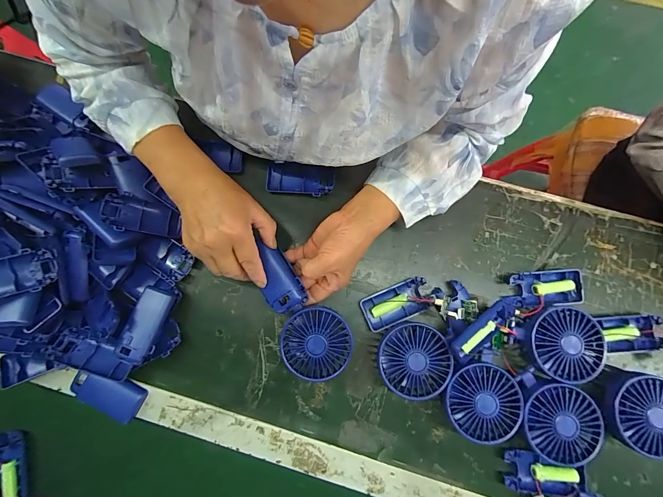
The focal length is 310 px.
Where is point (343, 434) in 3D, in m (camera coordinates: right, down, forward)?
(0.015, 0.234, 0.405)

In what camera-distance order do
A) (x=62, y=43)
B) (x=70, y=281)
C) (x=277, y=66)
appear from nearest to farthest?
(x=277, y=66), (x=62, y=43), (x=70, y=281)

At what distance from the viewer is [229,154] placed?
17.56 inches

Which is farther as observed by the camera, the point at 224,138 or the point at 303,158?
the point at 224,138

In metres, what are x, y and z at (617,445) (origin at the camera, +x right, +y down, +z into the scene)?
(0.353, 0.242, 0.404)

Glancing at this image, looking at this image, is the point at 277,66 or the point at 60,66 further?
the point at 60,66

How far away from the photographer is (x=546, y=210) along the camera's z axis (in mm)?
446

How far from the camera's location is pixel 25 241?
1.233 ft

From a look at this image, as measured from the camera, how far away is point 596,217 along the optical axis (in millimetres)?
446

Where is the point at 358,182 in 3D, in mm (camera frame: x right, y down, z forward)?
(40, -100, 465)

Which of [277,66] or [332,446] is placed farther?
[332,446]

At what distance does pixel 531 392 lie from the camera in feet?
1.251

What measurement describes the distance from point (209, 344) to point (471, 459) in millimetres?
361

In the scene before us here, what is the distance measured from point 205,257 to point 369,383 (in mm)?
262

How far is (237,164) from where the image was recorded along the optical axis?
0.447m

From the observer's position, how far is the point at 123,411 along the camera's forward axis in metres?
0.383

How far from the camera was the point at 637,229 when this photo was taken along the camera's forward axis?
443mm

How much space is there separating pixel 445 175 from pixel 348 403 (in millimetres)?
313

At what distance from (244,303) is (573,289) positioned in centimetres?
43.3

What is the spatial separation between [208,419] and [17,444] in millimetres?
236

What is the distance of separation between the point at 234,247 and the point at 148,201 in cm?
17.9

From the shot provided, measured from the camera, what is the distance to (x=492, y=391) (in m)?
0.377

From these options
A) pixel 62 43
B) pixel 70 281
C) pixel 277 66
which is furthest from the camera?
pixel 70 281
